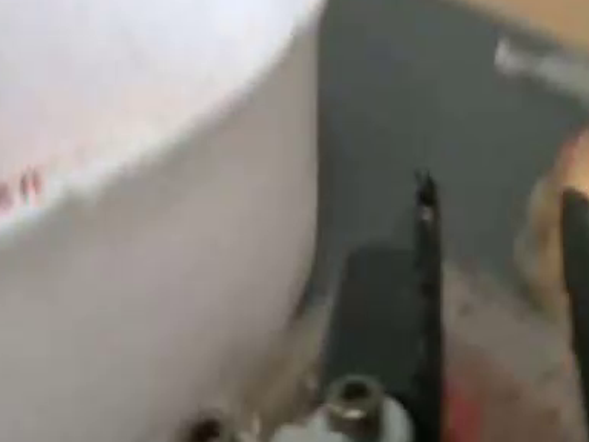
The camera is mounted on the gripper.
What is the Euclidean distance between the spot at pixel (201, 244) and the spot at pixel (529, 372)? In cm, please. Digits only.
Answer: 10.4
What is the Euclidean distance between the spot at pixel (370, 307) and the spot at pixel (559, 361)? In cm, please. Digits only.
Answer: 14.4
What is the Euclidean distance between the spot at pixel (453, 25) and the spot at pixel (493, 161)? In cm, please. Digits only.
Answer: 12.0
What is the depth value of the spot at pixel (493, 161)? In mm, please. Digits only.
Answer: 331
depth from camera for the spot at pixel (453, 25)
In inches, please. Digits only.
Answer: 17.0
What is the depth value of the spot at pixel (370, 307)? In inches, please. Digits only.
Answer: 4.0
